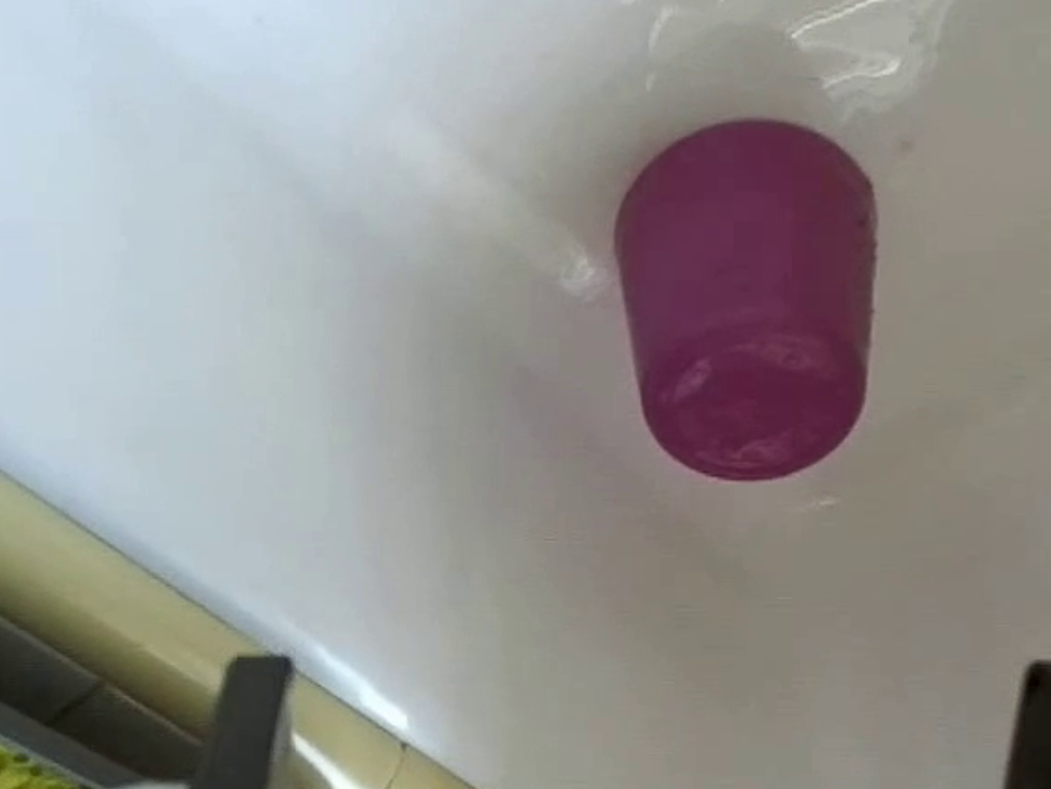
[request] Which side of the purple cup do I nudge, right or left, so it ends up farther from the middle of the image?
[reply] Left
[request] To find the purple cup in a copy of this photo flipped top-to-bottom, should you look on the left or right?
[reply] Right
